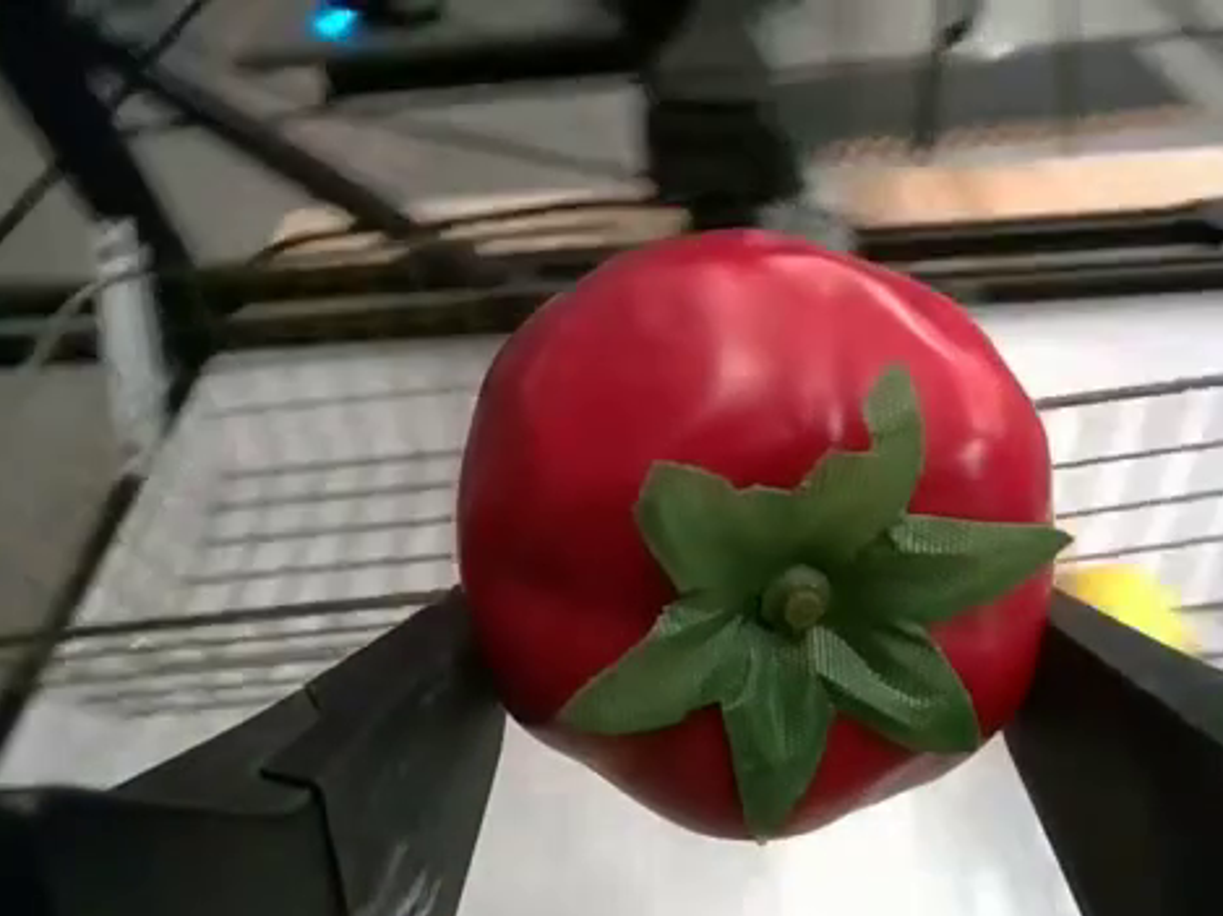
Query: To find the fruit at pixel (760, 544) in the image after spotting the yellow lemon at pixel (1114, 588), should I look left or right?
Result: left
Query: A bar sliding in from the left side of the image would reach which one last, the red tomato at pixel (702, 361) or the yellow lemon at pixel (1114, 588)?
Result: the yellow lemon
